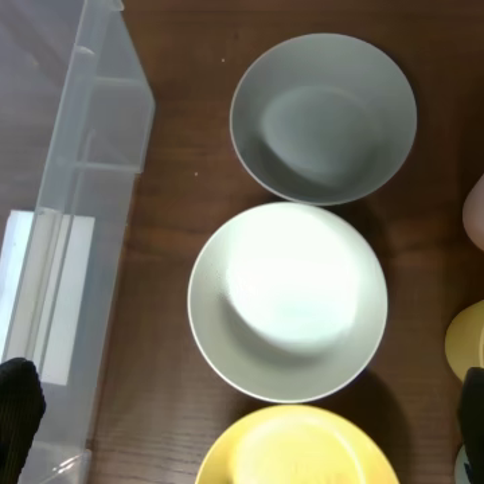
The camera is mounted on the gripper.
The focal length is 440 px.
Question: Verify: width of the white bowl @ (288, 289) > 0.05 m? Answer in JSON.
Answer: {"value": true}

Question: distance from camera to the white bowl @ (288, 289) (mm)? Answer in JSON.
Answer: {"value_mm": 304}

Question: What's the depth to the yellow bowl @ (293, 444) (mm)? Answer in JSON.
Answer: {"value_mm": 285}

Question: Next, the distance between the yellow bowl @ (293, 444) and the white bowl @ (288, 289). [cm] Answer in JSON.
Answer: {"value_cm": 10.1}

